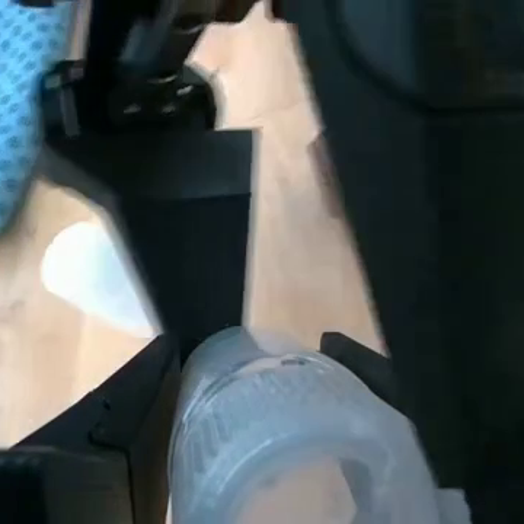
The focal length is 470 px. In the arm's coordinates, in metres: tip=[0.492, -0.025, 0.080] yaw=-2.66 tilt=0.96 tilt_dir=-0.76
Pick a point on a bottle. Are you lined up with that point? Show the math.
Bottle: at (286, 428)
Spot straight below the gripper: (252, 349)
Error right in the image ≈ 0.015 m
Error up in the image ≈ -0.025 m
Image right, in the arm's axes = (cos(yaw), sin(yaw)) = (cos(-2.66), sin(-2.66)) = (-0.886, -0.463)
Image up, in the arm's axes = (-sin(yaw), cos(yaw)) = (0.463, -0.886)
Move = error right × image right + error up × image up = 0.015 × (-0.886, -0.463) + (-0.025) × (0.463, -0.886) = (-0.025, 0.015) m
Target = tip + move = (0.492, -0.025) + (-0.025, 0.015) = (0.467, -0.010) m
Length of the move = √((-0.025)² + 0.015²) = 0.029 m
Lined up (within 0.02 m)? 0.029 ≥ 0.02, so no
